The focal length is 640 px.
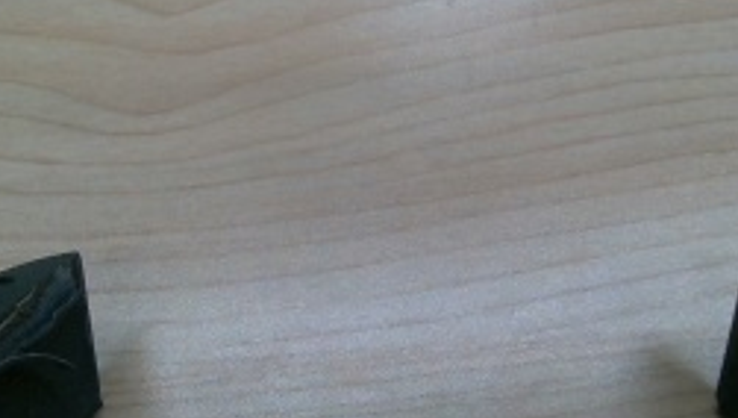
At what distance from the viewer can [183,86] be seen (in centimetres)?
12.3

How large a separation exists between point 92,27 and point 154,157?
0.114 ft

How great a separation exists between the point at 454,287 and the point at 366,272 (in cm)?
1.5

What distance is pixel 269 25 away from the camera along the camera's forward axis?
13.0 cm

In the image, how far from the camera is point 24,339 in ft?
0.22

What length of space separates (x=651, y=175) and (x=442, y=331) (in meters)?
0.05

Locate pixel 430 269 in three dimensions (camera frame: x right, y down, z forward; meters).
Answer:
(0.010, 0.010, 0.106)

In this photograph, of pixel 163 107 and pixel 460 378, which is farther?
pixel 163 107

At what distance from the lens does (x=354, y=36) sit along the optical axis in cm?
12.9

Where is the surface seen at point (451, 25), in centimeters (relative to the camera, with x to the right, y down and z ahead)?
(1.6, -3.6, 13.1)

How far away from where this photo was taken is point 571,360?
3.94 inches

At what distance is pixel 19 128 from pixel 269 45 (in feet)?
0.16

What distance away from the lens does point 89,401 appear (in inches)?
3.48

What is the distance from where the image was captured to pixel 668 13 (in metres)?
0.13

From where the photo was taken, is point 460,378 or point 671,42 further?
point 671,42

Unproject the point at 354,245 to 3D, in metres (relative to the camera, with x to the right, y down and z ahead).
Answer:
(-0.003, 0.006, 0.108)

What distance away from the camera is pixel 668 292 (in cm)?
10.6

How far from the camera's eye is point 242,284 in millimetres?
105

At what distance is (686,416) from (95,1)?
13.3 cm

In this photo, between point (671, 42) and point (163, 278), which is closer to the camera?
point (163, 278)
